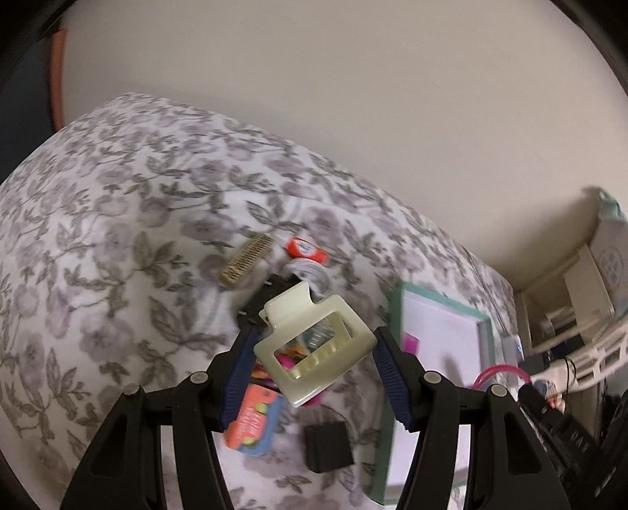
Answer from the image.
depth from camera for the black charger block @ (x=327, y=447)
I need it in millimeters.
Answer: 179 mm
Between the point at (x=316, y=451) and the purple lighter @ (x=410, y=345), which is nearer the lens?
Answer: the point at (x=316, y=451)
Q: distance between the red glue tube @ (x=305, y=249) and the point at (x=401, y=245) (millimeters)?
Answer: 190 mm
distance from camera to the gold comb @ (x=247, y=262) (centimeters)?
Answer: 26.5 cm
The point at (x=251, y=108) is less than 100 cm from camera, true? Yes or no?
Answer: yes
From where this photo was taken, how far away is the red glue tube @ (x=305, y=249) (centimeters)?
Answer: 30.0 cm
